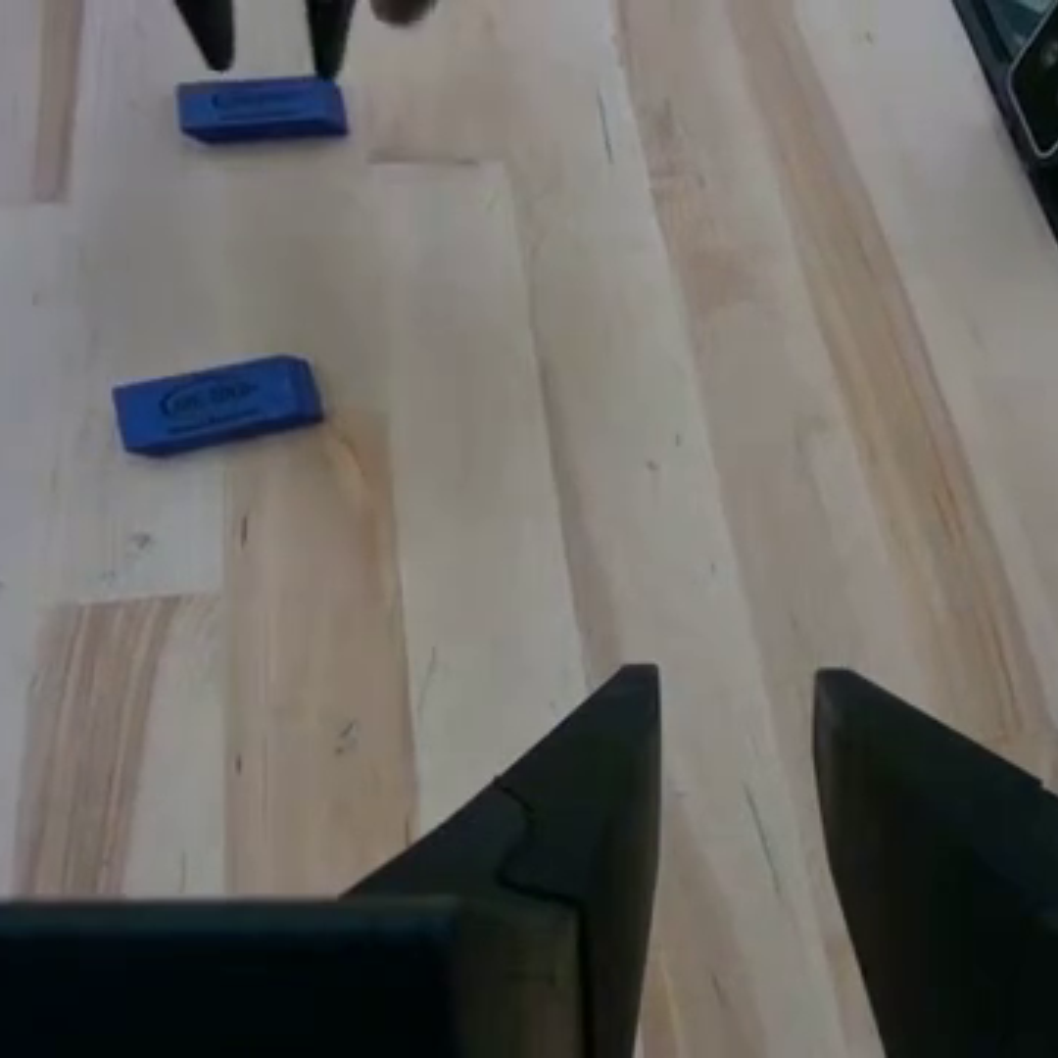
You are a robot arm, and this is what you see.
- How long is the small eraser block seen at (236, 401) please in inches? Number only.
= 1.9
